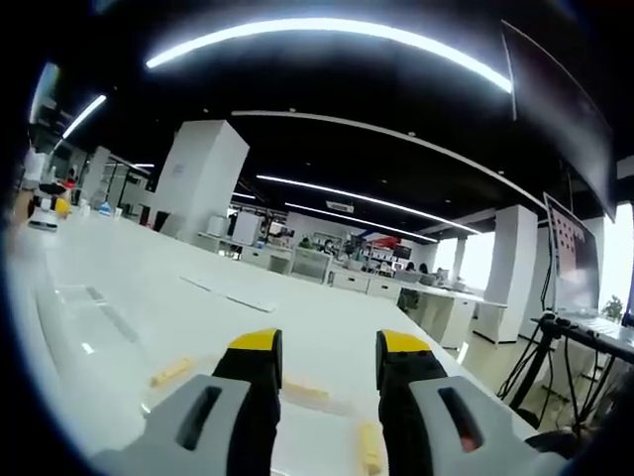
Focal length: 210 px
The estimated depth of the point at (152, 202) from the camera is 261.5 centimeters.
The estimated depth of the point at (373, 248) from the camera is 464.0 centimeters.
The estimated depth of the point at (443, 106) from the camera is 170.7 centimeters.
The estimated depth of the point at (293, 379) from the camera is 22.8 centimeters.
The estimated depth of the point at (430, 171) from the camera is 311.2 centimeters.
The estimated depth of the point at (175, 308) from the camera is 29.9 centimeters.
